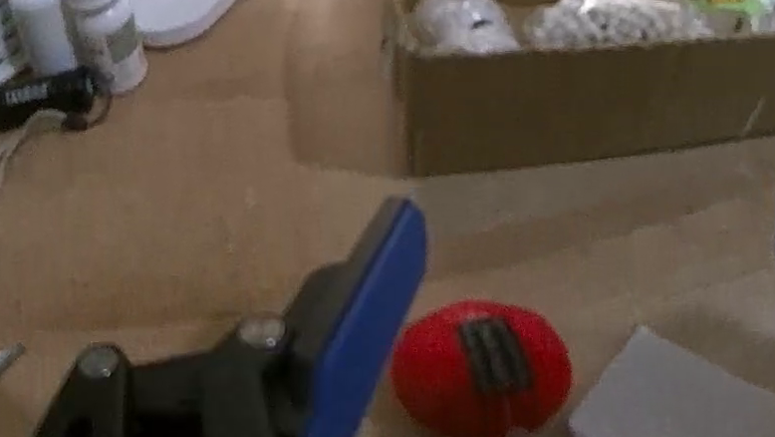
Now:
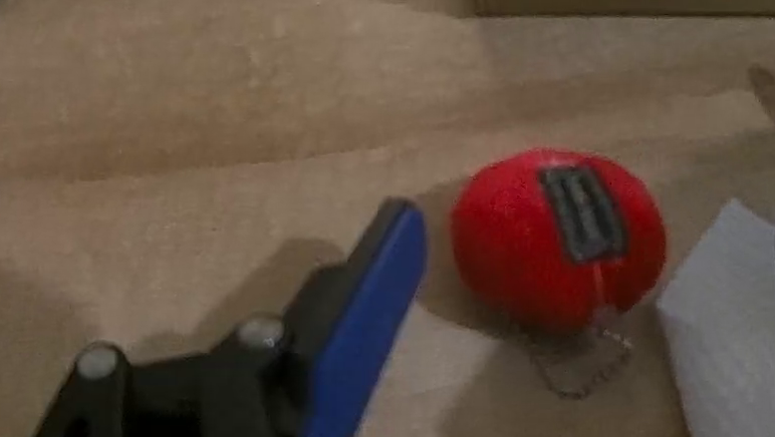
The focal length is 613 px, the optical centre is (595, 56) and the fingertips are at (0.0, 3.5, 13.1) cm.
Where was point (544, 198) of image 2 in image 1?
[461, 346]
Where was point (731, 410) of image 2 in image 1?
out of view
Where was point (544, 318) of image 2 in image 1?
[470, 436]
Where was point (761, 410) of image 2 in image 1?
out of view
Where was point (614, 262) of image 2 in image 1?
[520, 396]
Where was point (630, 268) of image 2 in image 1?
[534, 400]
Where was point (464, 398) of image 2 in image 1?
out of view
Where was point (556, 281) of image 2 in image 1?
[471, 411]
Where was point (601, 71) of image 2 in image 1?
[526, 220]
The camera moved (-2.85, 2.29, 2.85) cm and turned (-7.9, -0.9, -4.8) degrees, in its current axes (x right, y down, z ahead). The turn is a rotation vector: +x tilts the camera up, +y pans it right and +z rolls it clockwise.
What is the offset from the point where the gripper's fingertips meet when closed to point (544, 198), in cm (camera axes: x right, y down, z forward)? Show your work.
Same point in image 1: (461, 346)
Lens distortion: too large to triangulate
Estimated depth: about 13.0 cm
Right of the camera = (x - centre x) * depth / focal length = (544 - 595) * 13.0 / 613 = -1.1 cm
Down from the camera = (y - centre y) * depth / focal length = (198 - 56) * 13.0 / 613 = 3.0 cm
From the fingertips = (right, down, depth) - fingertips = (-1.1, 3.0, 13.0) - (0.0, 3.5, 13.1) = (-1.1, -0.5, -0.1) cm
Between the fingers? yes
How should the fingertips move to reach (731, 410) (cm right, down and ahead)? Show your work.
Same point in image 1: out of view, so can't triangulate
Estimated depth: about 12.2 cm
Right of the camera: about 3.1 cm
Down from the camera: about 8.2 cm
From the fingertips = (right, down, depth) - fingertips = (3.1, 8.2, 12.2) - (0.0, 3.5, 13.1) = (3.1, 4.7, -0.9) cm
Between the fingers? no
